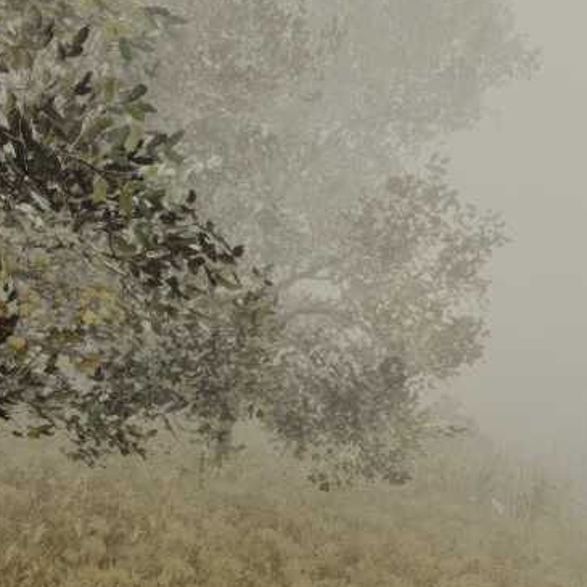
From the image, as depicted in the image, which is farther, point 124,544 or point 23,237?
point 124,544

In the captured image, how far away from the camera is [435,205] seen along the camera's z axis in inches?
503

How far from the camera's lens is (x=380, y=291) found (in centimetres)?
1221

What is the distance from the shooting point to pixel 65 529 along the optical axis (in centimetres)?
814

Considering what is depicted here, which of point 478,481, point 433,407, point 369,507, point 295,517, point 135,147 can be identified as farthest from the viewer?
point 433,407

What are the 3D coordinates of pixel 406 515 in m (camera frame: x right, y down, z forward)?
(2.96, 5.84, 12.75)

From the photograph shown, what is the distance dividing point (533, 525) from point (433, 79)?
13.9 meters

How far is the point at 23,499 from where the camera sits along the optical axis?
871 centimetres

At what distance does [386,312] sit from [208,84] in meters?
6.44

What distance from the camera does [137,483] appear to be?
1179 cm

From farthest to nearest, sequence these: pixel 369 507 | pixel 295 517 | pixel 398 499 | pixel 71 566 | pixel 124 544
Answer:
pixel 398 499 > pixel 369 507 > pixel 295 517 > pixel 124 544 > pixel 71 566

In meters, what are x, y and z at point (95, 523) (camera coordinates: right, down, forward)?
(-3.32, 3.92, 8.42)

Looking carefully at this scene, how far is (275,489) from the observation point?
43.0ft

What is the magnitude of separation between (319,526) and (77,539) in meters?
4.88

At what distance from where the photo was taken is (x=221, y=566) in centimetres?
759

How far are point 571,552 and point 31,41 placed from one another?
14926mm

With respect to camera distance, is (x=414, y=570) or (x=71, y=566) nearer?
(x=71, y=566)

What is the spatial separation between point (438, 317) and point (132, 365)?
7.42 meters

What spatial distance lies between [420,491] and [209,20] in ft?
47.7

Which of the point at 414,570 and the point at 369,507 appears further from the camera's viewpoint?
the point at 369,507

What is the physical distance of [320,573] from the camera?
29.2ft

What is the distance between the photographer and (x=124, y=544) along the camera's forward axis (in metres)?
8.17

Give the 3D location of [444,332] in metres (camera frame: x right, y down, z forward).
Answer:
(3.71, 1.01, 12.38)
